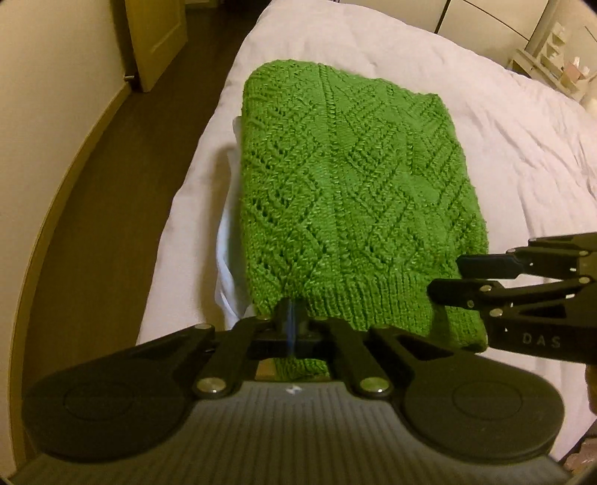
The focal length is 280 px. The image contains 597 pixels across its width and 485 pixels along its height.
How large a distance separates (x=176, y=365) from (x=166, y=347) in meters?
0.015

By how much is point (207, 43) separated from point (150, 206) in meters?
1.276

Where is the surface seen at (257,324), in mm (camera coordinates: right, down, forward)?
(-14, 32, 102)

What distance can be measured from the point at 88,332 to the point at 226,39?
5.959 feet

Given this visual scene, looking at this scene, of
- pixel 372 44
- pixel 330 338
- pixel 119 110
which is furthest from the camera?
pixel 119 110

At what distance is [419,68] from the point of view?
524mm

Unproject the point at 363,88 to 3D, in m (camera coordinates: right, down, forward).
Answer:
(0.063, -0.136, 0.220)

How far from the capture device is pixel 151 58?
104.3 centimetres

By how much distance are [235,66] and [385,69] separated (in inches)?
11.94

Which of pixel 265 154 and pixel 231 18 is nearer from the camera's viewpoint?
pixel 265 154

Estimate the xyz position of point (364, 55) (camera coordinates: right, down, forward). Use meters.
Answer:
(0.152, -0.401, 0.497)

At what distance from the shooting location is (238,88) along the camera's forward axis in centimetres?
38.3

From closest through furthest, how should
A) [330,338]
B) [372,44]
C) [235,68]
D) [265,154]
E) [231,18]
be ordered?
1. [330,338]
2. [265,154]
3. [235,68]
4. [372,44]
5. [231,18]

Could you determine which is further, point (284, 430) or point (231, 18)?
point (231, 18)

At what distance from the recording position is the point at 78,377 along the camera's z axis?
0.049 metres

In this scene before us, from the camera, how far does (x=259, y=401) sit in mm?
56

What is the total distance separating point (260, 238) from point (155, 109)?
1258 mm

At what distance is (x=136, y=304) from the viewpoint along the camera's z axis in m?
0.723

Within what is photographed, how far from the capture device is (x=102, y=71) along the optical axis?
0.825 metres

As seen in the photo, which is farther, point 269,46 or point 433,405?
point 269,46

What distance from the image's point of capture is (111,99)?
96.3cm

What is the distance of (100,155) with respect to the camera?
0.923 metres

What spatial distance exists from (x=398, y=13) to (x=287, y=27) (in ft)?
4.797
